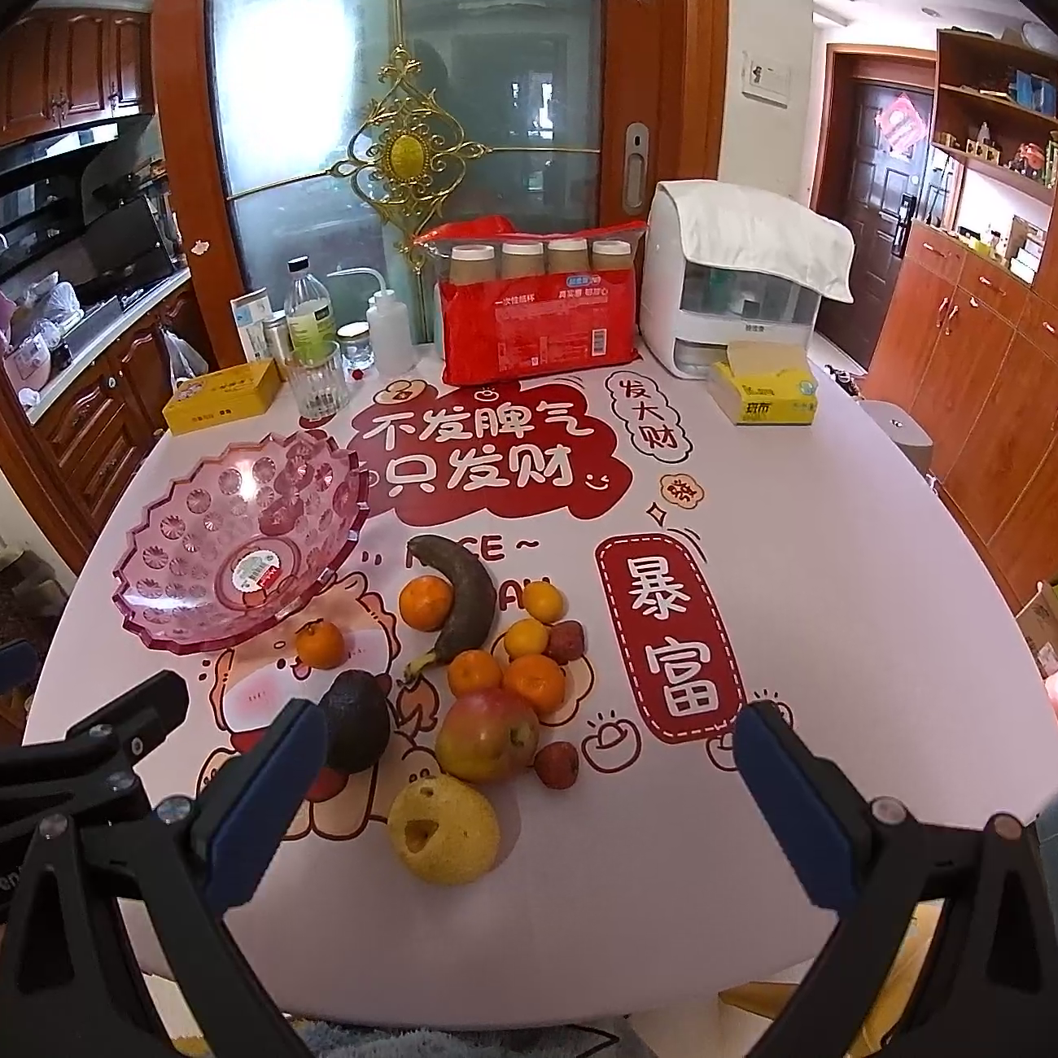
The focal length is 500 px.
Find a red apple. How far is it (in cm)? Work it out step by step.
Location: (487, 737)
Edge pixels: (445, 718), (533, 756)
Size in pixels = √((533 - 445)² + (756 - 718)²) = 96 px
Physical size ≈ 6.0 cm
Distance from the camera = focal length × physical size / size in pixels = 500 × 6.0 / 96 = 31.2 cm
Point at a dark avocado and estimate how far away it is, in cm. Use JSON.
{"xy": [357, 721], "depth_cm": 30.5}
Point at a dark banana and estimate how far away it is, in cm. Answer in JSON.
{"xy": [465, 599], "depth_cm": 39.5}
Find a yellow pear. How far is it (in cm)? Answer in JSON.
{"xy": [444, 831], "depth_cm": 25.0}
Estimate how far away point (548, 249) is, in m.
0.565
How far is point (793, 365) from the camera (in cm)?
58.9
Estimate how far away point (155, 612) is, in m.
0.359
